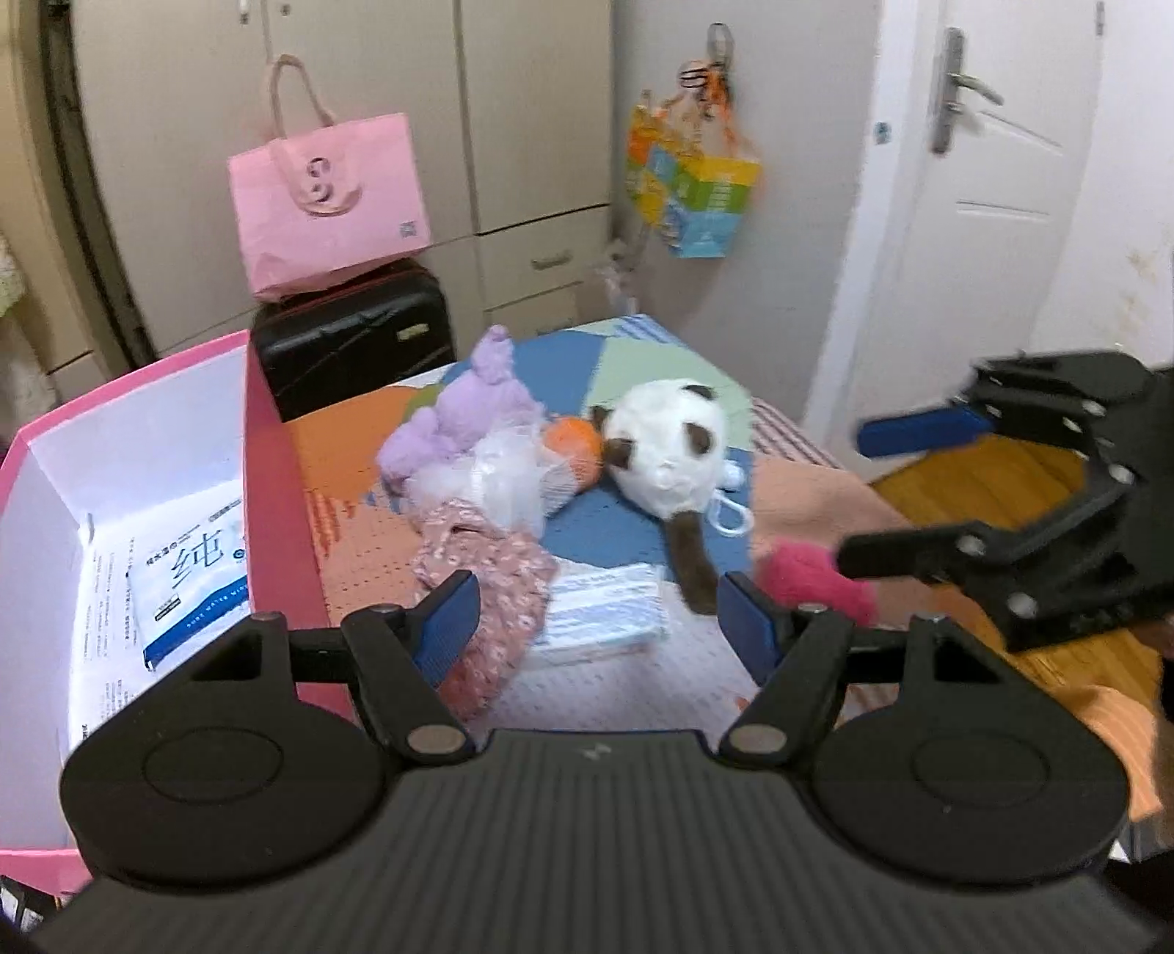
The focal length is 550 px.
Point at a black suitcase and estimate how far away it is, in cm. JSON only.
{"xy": [332, 346], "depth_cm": 77.9}
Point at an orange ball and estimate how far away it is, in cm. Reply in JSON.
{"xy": [572, 439], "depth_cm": 30.0}
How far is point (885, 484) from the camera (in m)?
1.20
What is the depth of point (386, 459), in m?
0.29
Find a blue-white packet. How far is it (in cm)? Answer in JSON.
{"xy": [189, 581], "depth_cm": 23.8}
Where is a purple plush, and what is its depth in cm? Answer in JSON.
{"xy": [486, 395], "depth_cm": 29.5}
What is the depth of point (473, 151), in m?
0.93
